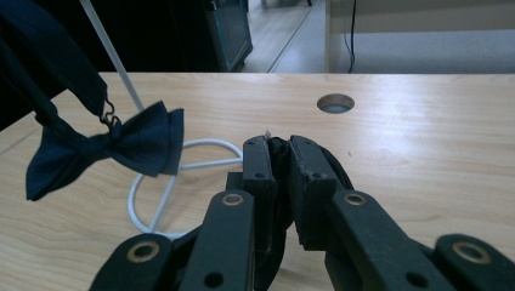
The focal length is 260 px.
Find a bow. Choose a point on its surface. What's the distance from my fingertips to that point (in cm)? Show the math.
Where the fingertips would meet: at (277, 165), depth ≈ 11.2 cm
Bow: at (133, 143), depth ≈ 18.3 cm
Ahead = object depth - fingertip depth = 18.3 - 11.2 = 7.1 cm
Right of the fingertips ≈ -9.5 cm
Down from the fingertips ≈ -1.0 cm
Distance = √(ahead² + right² + down²) = √(7.1² + (-9.5)² + (-1.0)²) = 11.9 cm
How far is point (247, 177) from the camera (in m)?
0.08
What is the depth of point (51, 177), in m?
0.18
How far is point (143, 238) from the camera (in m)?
0.06
